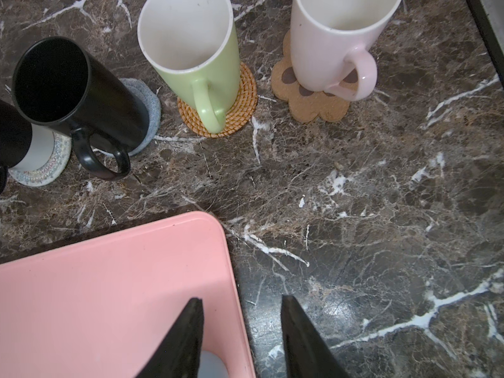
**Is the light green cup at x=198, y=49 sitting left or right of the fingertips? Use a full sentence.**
In the photo, the light green cup at x=198, y=49 is found to the left of the gripper.

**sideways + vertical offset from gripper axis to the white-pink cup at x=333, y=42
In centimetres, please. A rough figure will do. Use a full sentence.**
Aligning the claw with the white-pink cup at x=333, y=42 in the end effector's frame takes 7 cm right and 11 cm up.

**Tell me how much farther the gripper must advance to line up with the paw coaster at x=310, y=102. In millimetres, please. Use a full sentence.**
For the fingertips to be even with the paw coaster at x=310, y=102, the arm must advance 215 mm.

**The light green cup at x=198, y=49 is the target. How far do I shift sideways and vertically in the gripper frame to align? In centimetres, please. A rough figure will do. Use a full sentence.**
The in-plane displacement from the gripper axis to the light green cup at x=198, y=49 amounts to 5 cm left and 11 cm up.

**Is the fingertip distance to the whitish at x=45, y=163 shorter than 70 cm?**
Yes.

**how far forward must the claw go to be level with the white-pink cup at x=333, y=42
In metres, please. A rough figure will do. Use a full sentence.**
The forward distance from the fingertips along the gripper's pointing direction to the white-pink cup at x=333, y=42 is 0.14 m.

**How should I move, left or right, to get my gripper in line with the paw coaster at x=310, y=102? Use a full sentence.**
With the gripper as reference, the paw coaster at x=310, y=102 sits to the right.

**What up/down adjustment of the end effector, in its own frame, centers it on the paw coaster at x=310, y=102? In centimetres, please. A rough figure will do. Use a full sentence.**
The up/down move of the end effector in its own frame that lines it up with the paw coaster at x=310, y=102 is 6 cm up.

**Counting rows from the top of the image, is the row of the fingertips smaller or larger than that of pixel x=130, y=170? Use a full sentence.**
The row number is larger for the fingertips.

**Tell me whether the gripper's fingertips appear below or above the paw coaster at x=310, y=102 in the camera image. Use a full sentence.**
In the camera image, the gripper's fingertips are below the paw coaster at x=310, y=102.

